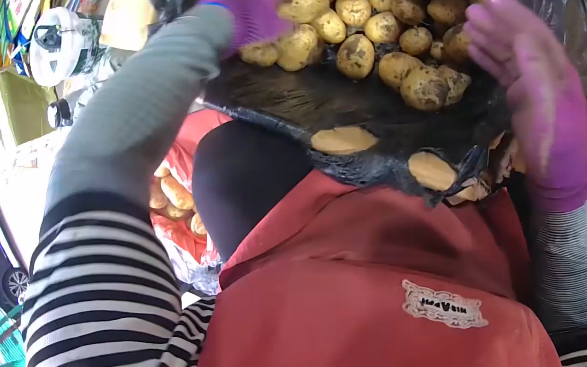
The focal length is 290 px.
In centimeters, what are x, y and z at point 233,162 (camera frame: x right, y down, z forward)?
(-7.1, -2.5, 34.2)

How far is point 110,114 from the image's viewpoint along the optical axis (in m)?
0.20

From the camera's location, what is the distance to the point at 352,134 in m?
0.32

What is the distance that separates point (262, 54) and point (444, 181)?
1.207ft

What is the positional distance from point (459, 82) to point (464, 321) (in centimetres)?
46.5

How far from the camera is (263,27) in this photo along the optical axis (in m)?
0.29

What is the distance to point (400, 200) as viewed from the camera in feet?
1.12

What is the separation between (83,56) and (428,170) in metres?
1.00

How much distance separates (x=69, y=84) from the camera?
0.90m

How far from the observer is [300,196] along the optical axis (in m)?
0.31

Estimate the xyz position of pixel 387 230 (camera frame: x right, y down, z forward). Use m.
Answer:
(0.107, 0.053, 0.317)

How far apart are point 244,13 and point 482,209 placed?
386 millimetres

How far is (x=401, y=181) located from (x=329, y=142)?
0.09 m

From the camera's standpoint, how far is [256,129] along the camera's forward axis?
34.4 centimetres

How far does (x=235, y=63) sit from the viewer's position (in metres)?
0.50

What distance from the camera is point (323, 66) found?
0.63 m

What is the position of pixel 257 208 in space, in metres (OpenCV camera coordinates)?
(-0.043, 0.030, 0.349)
